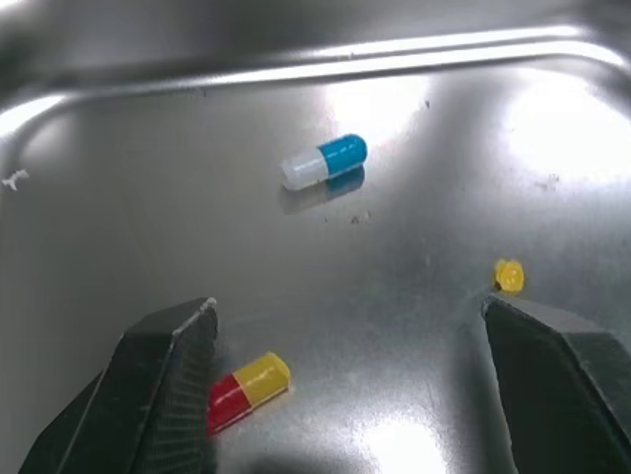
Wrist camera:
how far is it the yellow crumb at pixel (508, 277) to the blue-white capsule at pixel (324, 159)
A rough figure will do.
Around 0.04 meters.
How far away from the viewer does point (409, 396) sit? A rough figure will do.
Around 0.10 meters.
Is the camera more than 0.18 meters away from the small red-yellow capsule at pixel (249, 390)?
No.
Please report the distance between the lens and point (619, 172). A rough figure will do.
Around 0.13 meters.
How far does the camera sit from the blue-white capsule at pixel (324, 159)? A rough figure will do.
Around 0.12 meters.
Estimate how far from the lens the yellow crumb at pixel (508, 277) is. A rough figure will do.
Around 0.11 meters.
